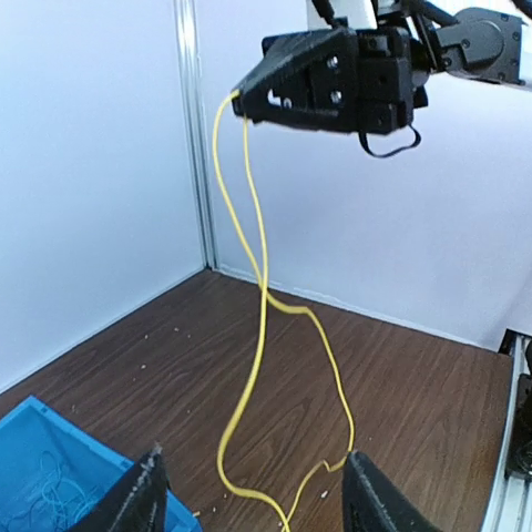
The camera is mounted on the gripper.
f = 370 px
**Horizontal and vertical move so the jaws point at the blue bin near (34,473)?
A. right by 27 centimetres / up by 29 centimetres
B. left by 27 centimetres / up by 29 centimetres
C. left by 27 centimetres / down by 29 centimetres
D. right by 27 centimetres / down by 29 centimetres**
C

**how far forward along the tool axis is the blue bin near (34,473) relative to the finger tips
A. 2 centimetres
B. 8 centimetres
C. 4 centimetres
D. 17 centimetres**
D

